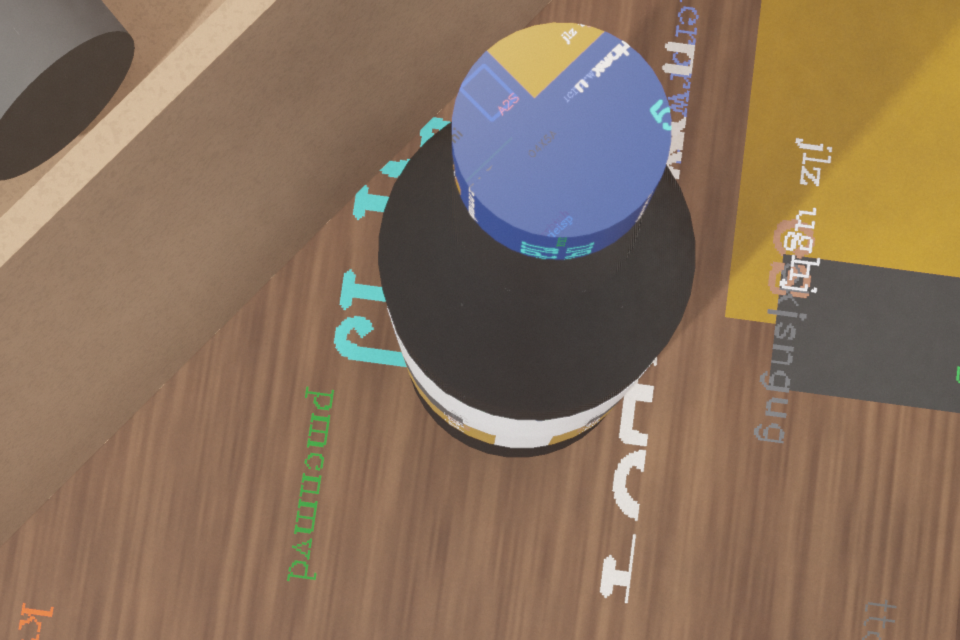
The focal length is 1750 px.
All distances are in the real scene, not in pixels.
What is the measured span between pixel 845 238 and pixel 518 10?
10.7 centimetres

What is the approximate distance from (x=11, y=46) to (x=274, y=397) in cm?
11.5

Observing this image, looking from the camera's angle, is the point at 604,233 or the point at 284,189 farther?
the point at 284,189

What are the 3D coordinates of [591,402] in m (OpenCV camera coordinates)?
(0.021, 0.016, 0.331)

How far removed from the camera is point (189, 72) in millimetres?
301

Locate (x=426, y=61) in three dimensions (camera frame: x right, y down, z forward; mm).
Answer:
(-13, -62, 421)

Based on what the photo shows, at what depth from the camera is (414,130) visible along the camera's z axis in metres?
0.468

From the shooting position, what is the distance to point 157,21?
0.475m

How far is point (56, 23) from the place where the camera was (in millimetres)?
415

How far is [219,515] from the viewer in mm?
460

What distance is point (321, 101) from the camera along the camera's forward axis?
375 millimetres

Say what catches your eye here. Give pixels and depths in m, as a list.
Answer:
- bottle [539,242]: 0.242 m

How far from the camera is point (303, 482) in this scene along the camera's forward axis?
0.462 metres

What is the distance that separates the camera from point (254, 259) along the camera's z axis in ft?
1.433

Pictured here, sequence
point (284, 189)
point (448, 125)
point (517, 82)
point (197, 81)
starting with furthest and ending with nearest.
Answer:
point (284, 189)
point (448, 125)
point (197, 81)
point (517, 82)

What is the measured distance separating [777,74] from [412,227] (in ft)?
0.649

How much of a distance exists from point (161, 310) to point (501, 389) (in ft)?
0.375

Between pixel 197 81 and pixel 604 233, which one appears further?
pixel 197 81
